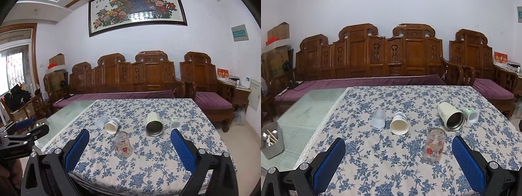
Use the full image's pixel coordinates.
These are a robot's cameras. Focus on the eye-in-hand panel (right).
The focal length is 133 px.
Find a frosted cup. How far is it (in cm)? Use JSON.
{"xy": [378, 118], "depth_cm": 53.1}
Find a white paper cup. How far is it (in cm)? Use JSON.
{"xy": [399, 126], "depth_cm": 49.6}
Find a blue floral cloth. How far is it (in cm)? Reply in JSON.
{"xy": [399, 174], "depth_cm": 34.8}
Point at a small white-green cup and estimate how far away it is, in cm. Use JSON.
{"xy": [472, 116], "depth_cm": 54.1}
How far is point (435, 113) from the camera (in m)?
0.64
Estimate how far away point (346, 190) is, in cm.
28.5
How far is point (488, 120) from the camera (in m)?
0.56
